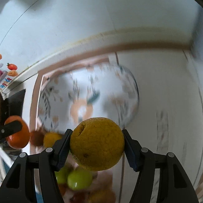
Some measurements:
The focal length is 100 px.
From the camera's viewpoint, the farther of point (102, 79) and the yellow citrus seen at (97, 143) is point (102, 79).
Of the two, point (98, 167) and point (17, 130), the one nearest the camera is point (98, 167).
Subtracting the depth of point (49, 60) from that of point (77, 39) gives -5 centimeters.
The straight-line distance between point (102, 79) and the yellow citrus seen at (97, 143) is 18 centimeters.
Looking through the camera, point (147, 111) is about 19 centimeters away.
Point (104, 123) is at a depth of 9 centimeters.
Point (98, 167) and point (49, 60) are 36 centimeters apart.
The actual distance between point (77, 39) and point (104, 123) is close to 26 centimeters.
